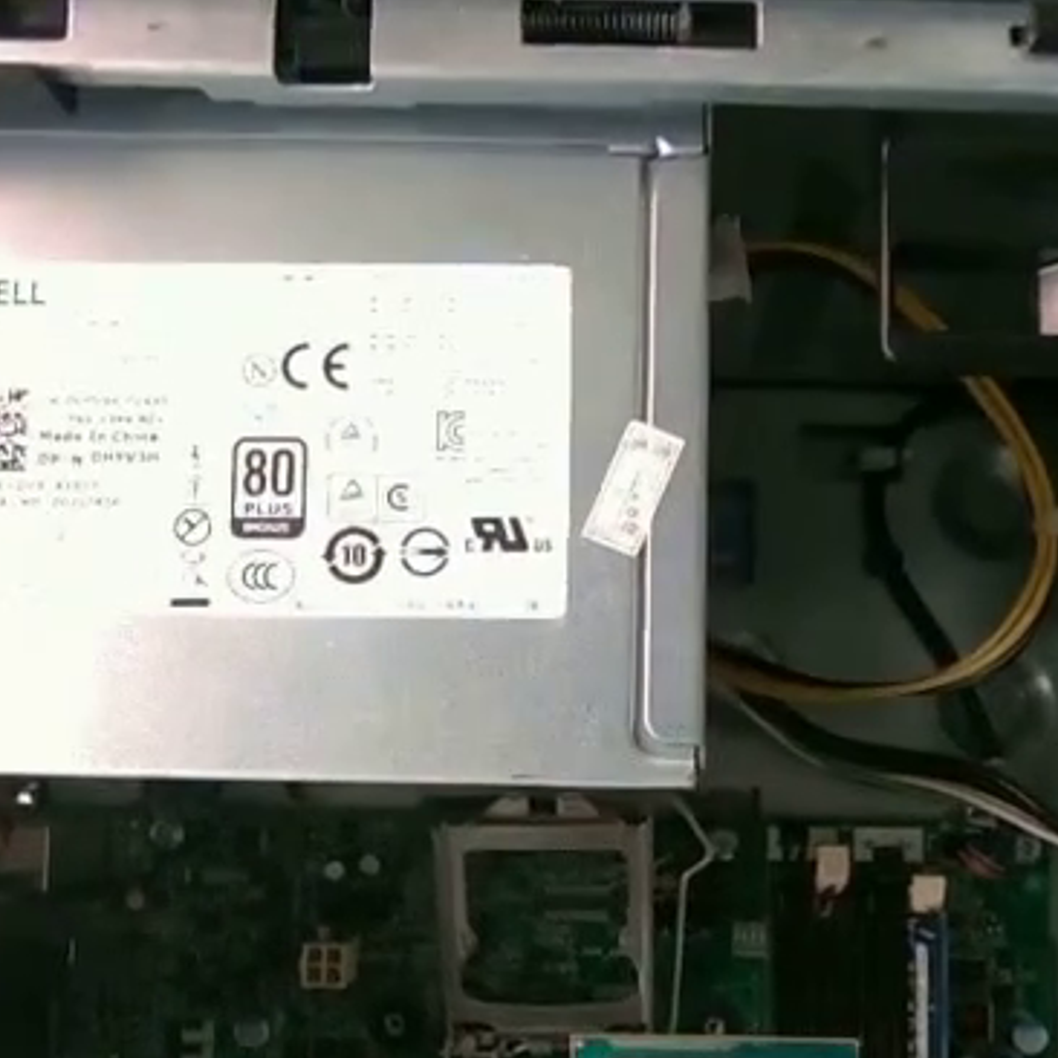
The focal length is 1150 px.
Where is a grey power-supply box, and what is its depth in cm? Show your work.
Location: (247, 446)
Edges: (209, 776), (217, 117)
Apparent span = sqrt((217 - 209)^2 + (776 - 117)^2) = 659 px
True span ≈ 7.9 cm
Distance from the camera = focal length * true span / apparent span = 1150 * 7.9 / 659 = 13.8 cm
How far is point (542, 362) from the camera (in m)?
0.14
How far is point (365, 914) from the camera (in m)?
0.27
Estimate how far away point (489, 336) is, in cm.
13.6
